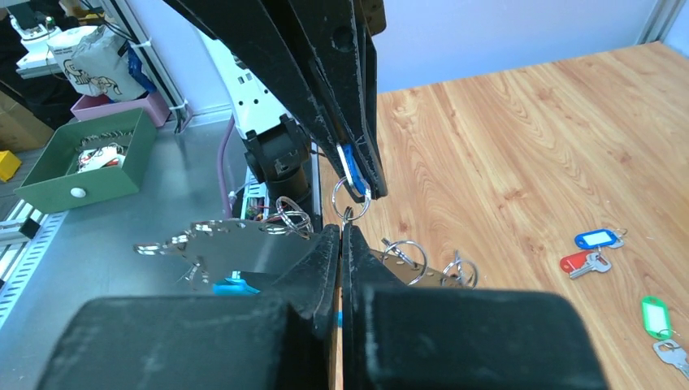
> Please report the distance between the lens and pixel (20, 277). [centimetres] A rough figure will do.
The camera sees pixel (20, 277) at a depth of 54 centimetres.
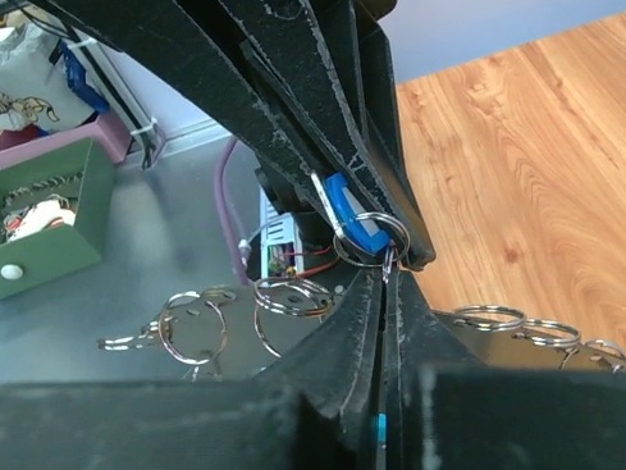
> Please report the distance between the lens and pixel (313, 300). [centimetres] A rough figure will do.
The camera sees pixel (313, 300) at a depth of 52 centimetres.
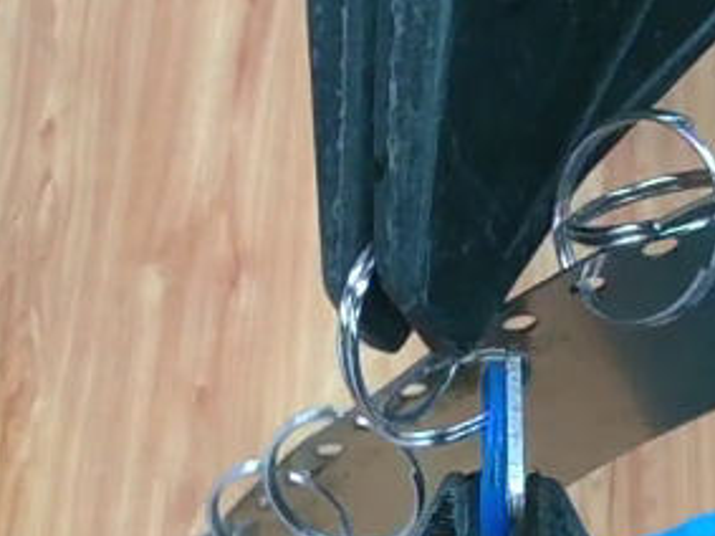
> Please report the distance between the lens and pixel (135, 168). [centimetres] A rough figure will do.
The camera sees pixel (135, 168) at a depth of 58 centimetres.
